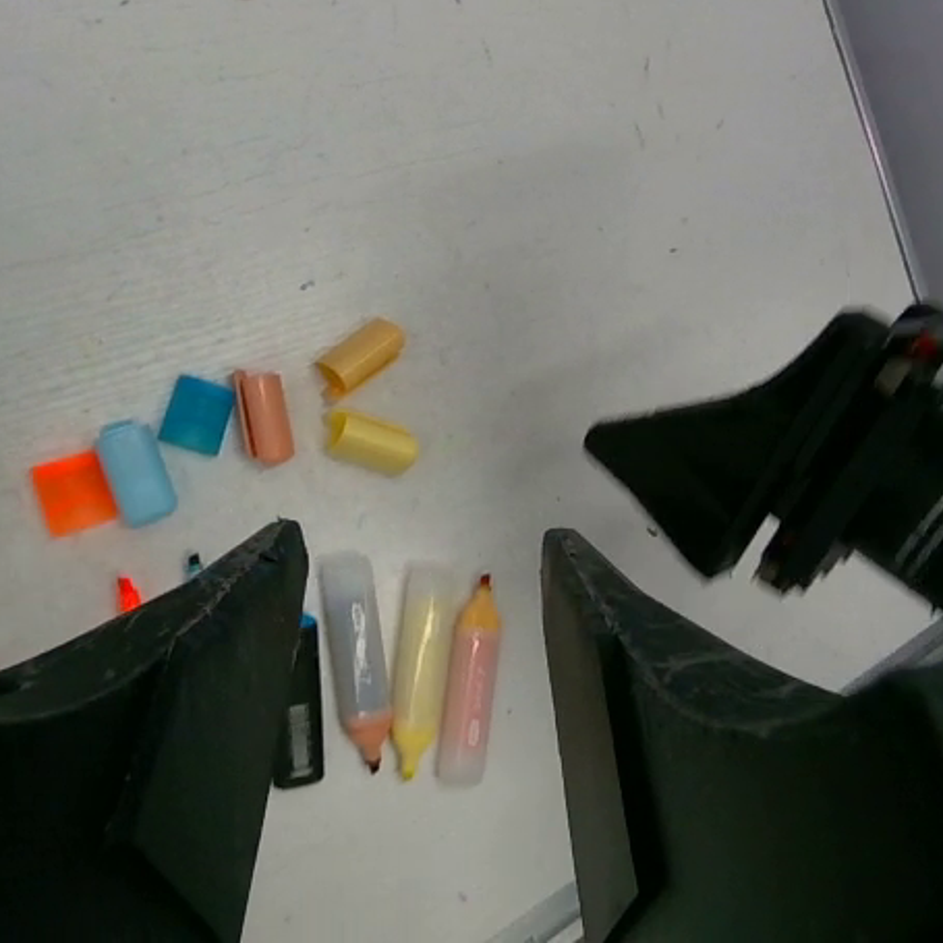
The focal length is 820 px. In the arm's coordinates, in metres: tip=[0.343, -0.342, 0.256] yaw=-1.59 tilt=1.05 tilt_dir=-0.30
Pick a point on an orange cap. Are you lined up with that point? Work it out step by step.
Orange cap: pixel (264, 415)
Where the gripper would land if lowered vertically: (207, 536)
Error right in the image ≈ 0.019 m
Error up in the image ≈ 0.053 m
Image right, in the arm's axes = (cos(yaw), sin(yaw)) = (cos(-1.59), sin(-1.59)) = (-0.019, -1.000)
Image up, in the arm's axes = (-sin(yaw), cos(yaw)) = (1.000, -0.019)
Move = error right × image right + error up × image up = 0.019 × (-0.019, -1.000) + 0.053 × (1.000, -0.019) = (0.053, -0.020) m
New position = tip + move = (0.343, -0.342) + (0.053, -0.020) = (0.396, -0.362) m
Length of the move = √(0.053² + (-0.020)²) = 0.057 m
Lined up (within 0.02 m)? 0.057 ≥ 0.02, so no
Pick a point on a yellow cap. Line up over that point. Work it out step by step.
Yellow cap: pixel (365, 440)
Where the gripper would land if lowered vertically: (207, 536)
Error right in the image ≈ 0.066 m
Error up in the image ≈ 0.045 m
Image right, in the arm's axes = (cos(yaw), sin(yaw)) = (cos(-1.59), sin(-1.59)) = (-0.019, -1.000)
Image up, in the arm's axes = (-sin(yaw), cos(yaw)) = (1.000, -0.019)
Move = error right × image right + error up × image up = 0.066 × (-0.019, -1.000) + 0.045 × (1.000, -0.019) = (0.044, -0.067) m
New position = tip + move = (0.343, -0.342) + (0.044, -0.067) = (0.387, -0.409) m
Length of the move = √(0.044² + (-0.067)²) = 0.080 m
Lined up to begin with (within 0.02 m)? 0.080 ≥ 0.02, so no
